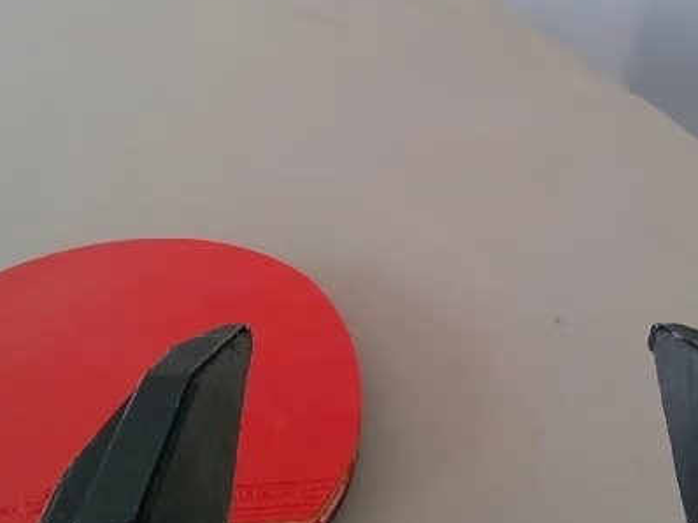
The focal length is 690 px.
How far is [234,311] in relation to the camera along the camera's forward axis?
251 mm

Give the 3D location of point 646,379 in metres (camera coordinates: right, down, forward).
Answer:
(0.109, 0.043, 0.244)

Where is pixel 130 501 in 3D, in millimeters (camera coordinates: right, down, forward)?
(-25, 27, 78)

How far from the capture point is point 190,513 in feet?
0.296

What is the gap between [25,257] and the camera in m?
0.307

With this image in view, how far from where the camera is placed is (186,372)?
0.100 meters

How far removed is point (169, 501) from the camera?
3.28 inches

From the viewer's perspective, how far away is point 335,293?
11.35 inches

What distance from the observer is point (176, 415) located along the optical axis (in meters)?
0.092

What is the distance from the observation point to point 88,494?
8.0 cm

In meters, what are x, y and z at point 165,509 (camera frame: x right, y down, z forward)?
(-0.022, 0.030, 0.082)

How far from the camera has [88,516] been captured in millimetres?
76
